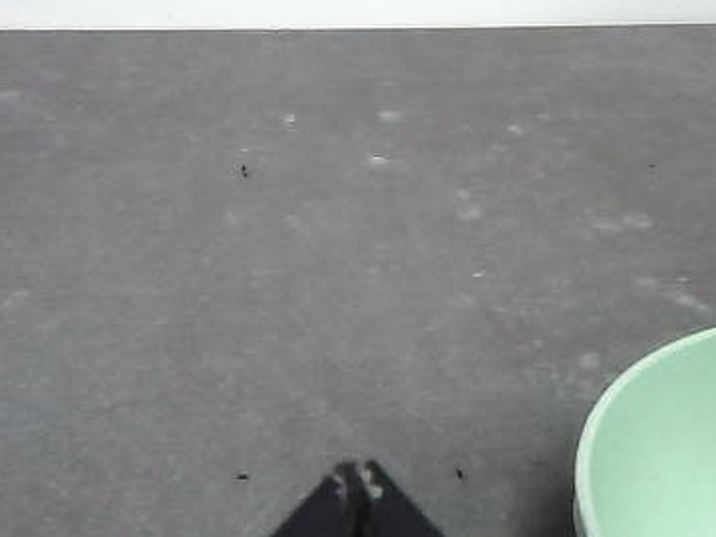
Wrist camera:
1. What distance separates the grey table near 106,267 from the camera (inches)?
The grey table near 106,267 sits about 16.6in away.
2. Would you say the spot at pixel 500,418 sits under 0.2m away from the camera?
no
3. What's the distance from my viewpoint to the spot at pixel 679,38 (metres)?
Approximately 0.767m.
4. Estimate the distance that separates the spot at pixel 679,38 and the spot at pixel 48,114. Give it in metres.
Close to 0.508m.
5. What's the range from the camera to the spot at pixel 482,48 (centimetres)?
Roughly 73.6cm.
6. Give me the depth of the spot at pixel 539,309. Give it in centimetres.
Depth: 39.9cm.
